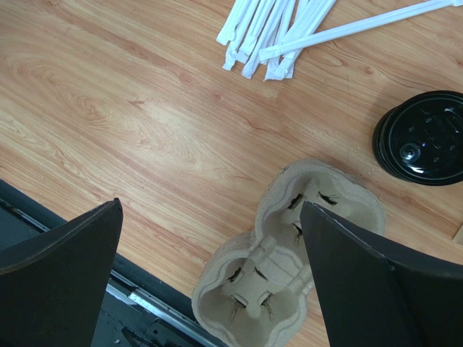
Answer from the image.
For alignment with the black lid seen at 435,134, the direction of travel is right.
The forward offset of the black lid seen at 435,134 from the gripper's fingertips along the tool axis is 14.0 cm.
